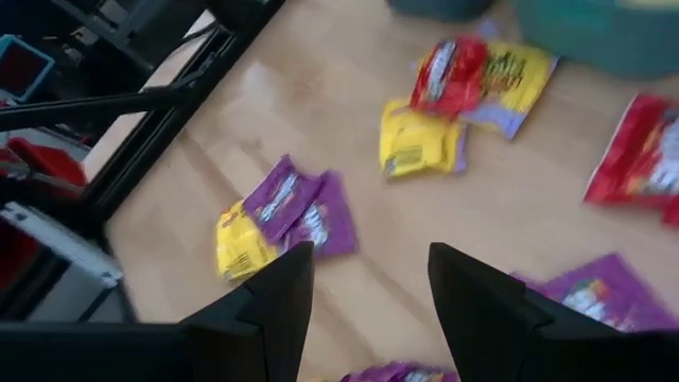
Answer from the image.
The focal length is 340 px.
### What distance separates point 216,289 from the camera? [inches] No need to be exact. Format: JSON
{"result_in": 14}

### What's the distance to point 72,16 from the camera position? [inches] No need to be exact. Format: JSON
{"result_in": 89}

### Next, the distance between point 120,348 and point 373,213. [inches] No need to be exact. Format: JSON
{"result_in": 11}

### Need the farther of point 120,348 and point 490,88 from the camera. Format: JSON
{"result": "point 490,88"}

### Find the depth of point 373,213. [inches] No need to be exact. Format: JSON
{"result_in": 12}

